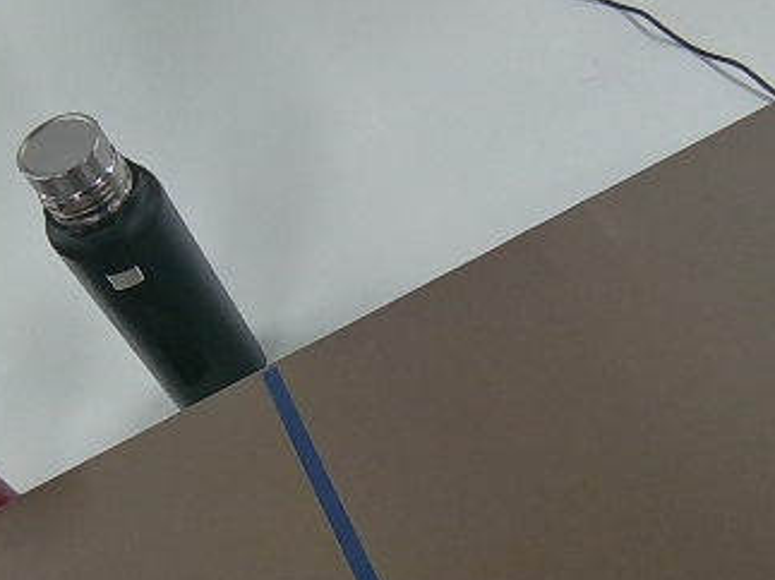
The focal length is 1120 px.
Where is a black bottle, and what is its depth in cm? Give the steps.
Pixel: (118, 231)
Edge pixels: (85, 286), (183, 226)
Size in pixels = sqrt((183 - 85)^2 + (286 - 226)^2) = 115 px
Physical size ≈ 6.5 cm
Depth = focal length * physical size / size in pixels = 1120 * 6.5 / 115 = 63.3 cm
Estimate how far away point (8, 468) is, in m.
0.786
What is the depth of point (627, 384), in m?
0.583
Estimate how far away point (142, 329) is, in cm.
66.2
